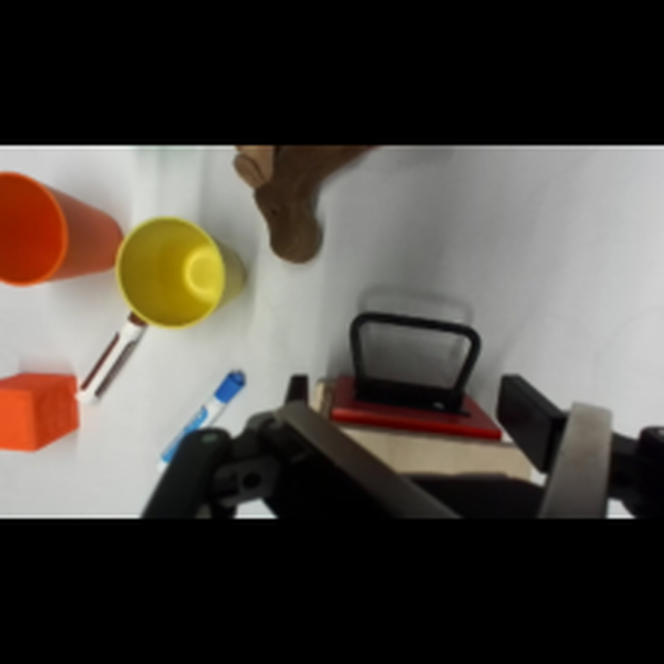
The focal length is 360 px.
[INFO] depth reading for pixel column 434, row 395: 0.281 metres.
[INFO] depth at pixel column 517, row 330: 0.326 metres.
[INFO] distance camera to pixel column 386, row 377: 0.341 metres.
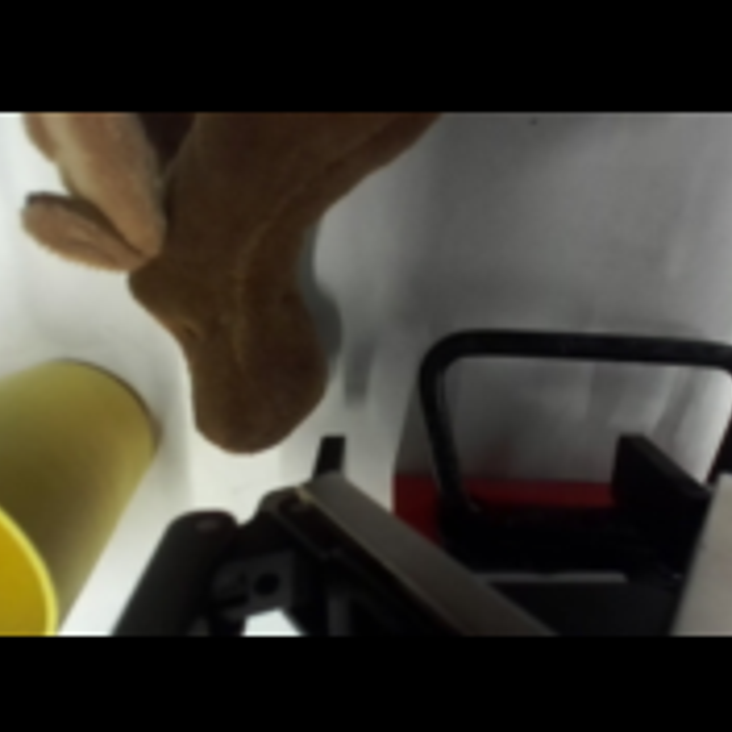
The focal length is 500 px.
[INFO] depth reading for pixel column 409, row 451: 0.193 metres.
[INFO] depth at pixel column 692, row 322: 0.170 metres.
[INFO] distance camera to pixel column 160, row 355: 0.185 metres.
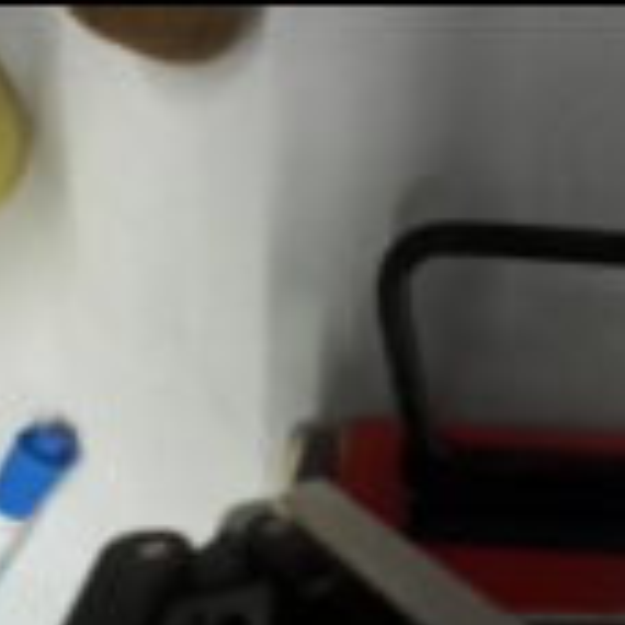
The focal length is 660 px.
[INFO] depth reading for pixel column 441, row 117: 0.188 metres.
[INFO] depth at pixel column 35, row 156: 0.204 metres.
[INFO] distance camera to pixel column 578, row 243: 0.153 metres.
